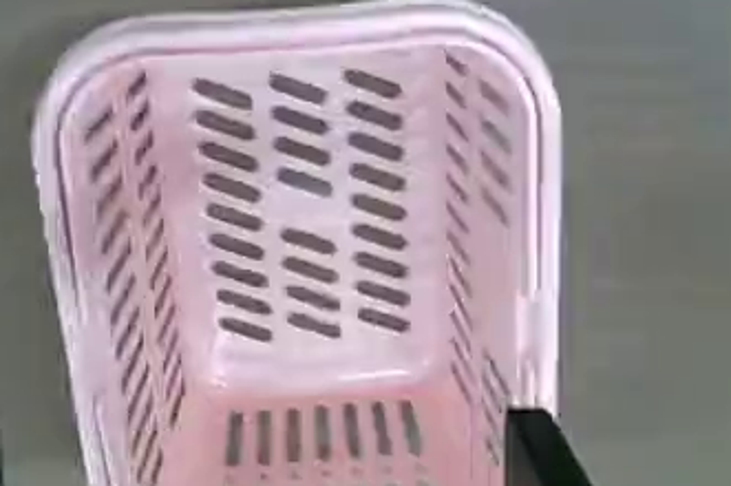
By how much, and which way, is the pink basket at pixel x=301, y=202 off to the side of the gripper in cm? That's 0.4cm right.
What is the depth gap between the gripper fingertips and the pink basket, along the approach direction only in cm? Approximately 33.2cm.
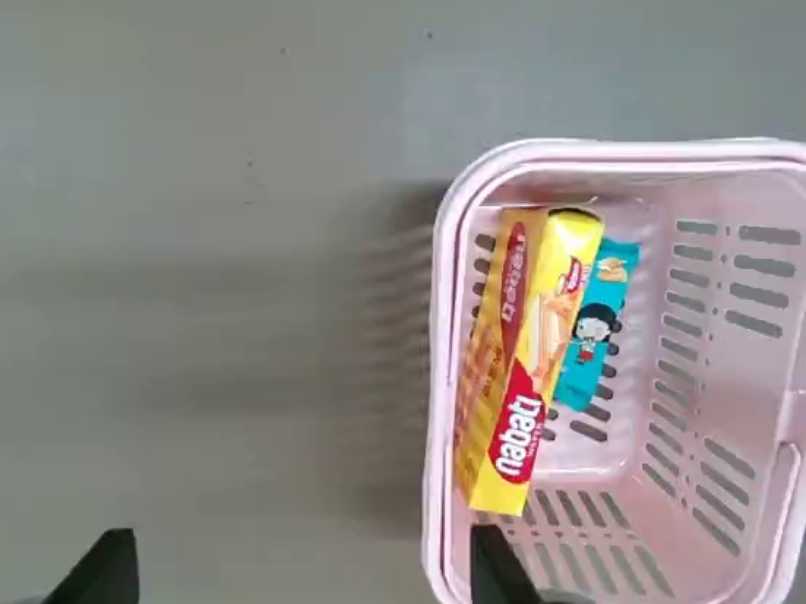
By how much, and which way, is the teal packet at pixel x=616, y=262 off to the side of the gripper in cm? That's 19.9cm right.
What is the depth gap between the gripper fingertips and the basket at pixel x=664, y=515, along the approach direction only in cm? Approximately 23.3cm.
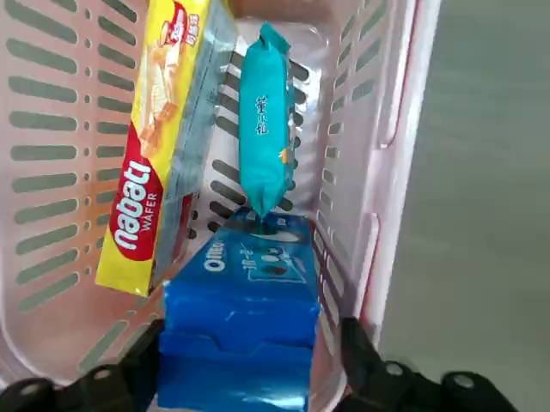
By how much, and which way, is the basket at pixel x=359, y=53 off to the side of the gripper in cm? That's 5.5cm right.
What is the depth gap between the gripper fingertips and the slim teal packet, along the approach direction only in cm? Approximately 9.0cm.
